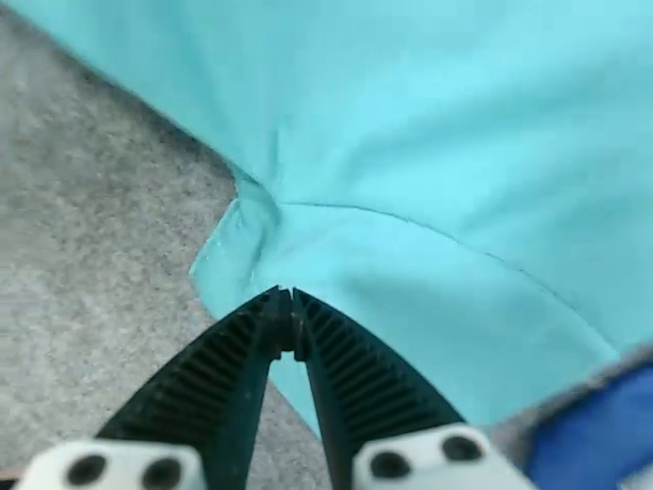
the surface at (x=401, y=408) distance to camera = 3.5 inches
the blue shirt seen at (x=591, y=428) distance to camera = 7.3 inches
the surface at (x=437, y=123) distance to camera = 5.9 inches
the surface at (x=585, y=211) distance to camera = 6.4 inches
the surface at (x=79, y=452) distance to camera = 2.9 inches
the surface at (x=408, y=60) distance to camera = 5.6 inches
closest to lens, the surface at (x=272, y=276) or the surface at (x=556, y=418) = the surface at (x=272, y=276)
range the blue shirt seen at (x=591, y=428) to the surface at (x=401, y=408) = 5.5 inches
